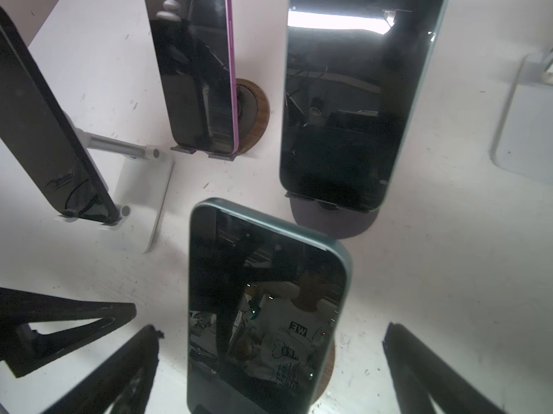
In which direction, left or right, would the pink-edged phone travel across the frame if it were taken away from the middle? left
If the camera image were accidentally flipped horizontally once, which side of the gripper would the pink-edged phone be on, left or right? right
